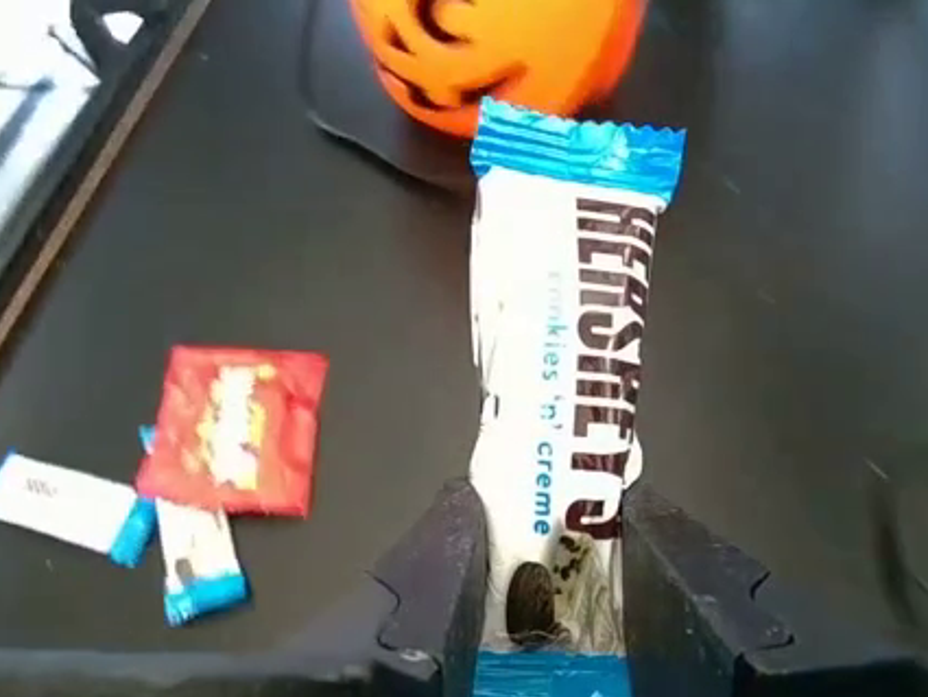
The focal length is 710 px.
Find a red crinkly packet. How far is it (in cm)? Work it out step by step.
Position in the image: (228, 462)
Edge pixels: (157, 418), (315, 438)
Size in the image = sqrt((315 - 157)^2 + (438 - 418)^2) = 159 px
Physical size ≈ 7.8 cm
Distance from the camera = focal length * physical size / size in the image = 710 * 7.8 / 159 = 34.8 cm
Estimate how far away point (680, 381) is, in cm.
32.6
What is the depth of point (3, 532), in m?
0.329
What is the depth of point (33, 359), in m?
0.379
